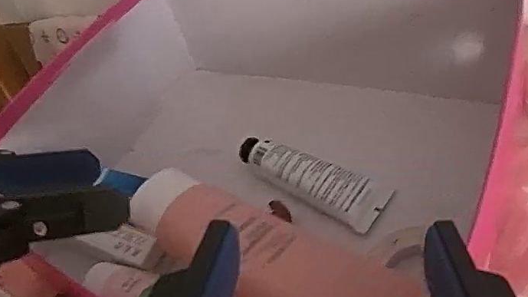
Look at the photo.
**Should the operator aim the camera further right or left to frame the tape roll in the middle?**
right

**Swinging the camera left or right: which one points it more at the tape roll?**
right

